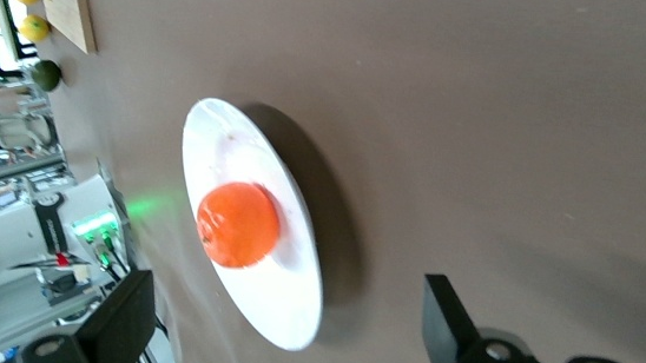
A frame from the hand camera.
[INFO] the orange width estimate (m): 0.07
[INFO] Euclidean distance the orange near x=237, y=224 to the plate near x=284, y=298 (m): 0.09
